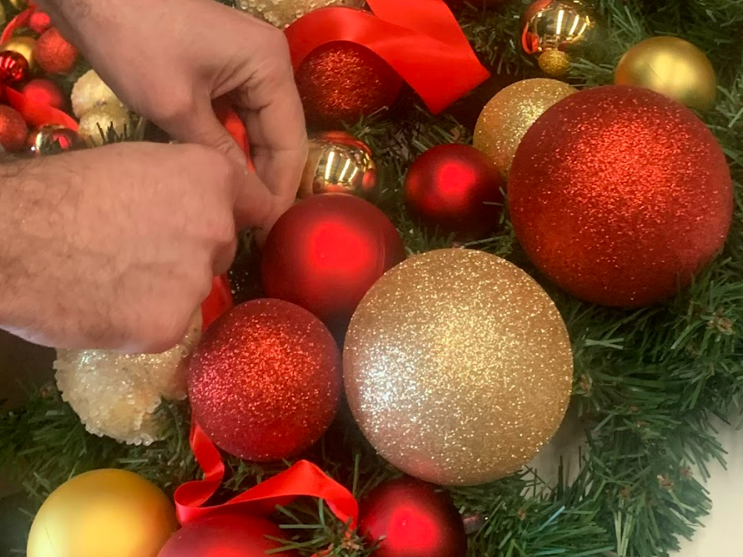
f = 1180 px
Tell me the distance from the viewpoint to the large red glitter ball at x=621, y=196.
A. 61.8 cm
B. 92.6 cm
A. 61.8 cm
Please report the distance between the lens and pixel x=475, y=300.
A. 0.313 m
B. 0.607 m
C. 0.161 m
B. 0.607 m
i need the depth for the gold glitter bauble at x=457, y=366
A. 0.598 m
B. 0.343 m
A. 0.598 m
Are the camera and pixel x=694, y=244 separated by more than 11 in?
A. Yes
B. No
A. Yes
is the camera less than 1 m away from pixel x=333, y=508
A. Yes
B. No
A. Yes
